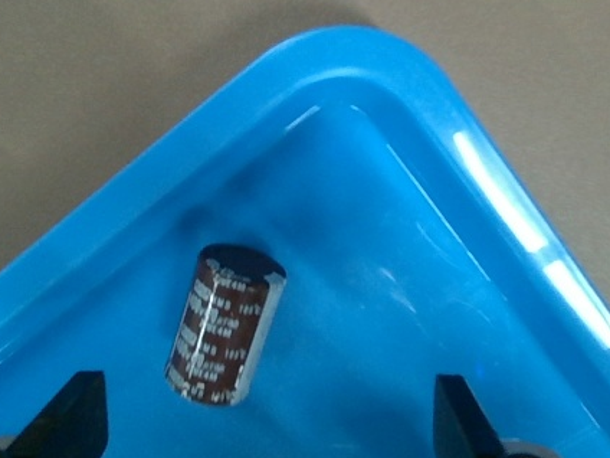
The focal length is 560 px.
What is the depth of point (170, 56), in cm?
18.2
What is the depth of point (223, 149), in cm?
15.7
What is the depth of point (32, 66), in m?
0.183
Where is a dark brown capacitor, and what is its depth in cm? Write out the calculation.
Position in the image: (238, 281)
Edges: (202, 403), (248, 248)
Apparent span = √((248 - 202)² + (403 - 248)²) = 162 px
Real span ≈ 5.1 cm
Depth = focal length × real span / apparent span = 560 × 5.1 / 162 = 17.6 cm
